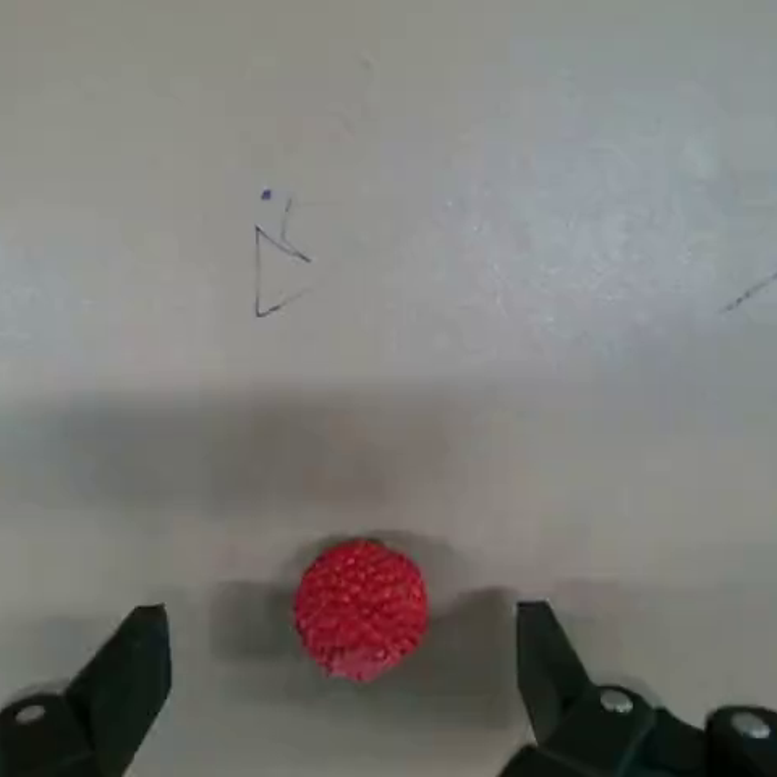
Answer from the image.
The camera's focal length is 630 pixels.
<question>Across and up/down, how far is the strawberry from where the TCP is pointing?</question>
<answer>That's 0.4 cm right and 0.7 cm up.</answer>
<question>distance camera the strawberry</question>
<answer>The depth is 14.2 cm.</answer>
